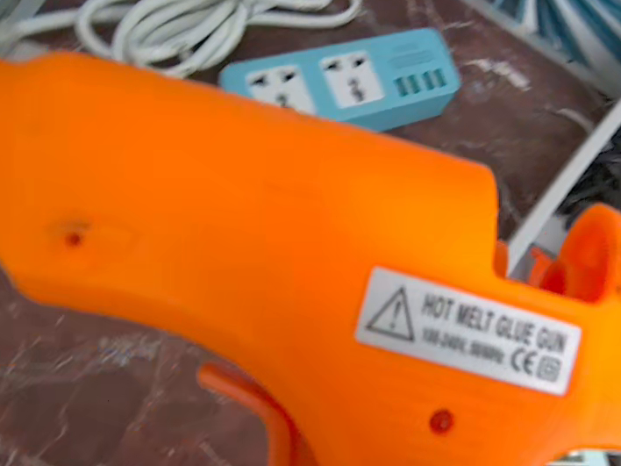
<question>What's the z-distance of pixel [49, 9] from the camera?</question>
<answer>39.8 cm</answer>
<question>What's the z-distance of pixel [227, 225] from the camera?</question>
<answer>7.3 cm</answer>
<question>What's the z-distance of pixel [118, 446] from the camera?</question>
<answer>32.7 cm</answer>
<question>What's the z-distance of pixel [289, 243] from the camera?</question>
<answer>7.2 cm</answer>
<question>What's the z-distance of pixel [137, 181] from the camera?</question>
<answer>7.4 cm</answer>
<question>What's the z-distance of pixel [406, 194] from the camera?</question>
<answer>7.2 cm</answer>
